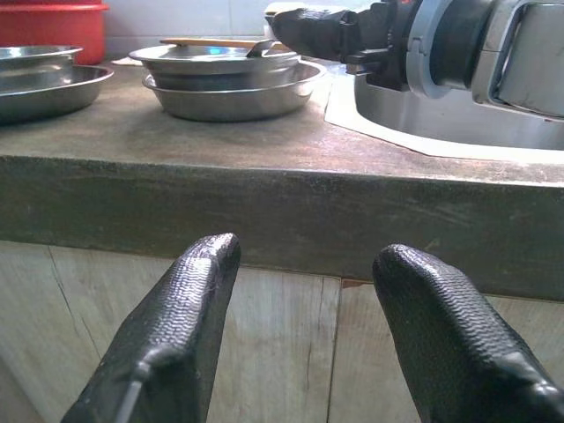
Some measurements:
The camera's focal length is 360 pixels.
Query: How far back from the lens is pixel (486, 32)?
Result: 0.172 meters
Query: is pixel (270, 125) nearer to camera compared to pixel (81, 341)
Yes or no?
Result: yes
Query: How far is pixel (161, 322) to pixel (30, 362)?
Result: 0.493 meters
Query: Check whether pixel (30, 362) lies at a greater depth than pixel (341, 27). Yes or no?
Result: yes
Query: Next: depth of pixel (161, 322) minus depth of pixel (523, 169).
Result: -0.147 meters
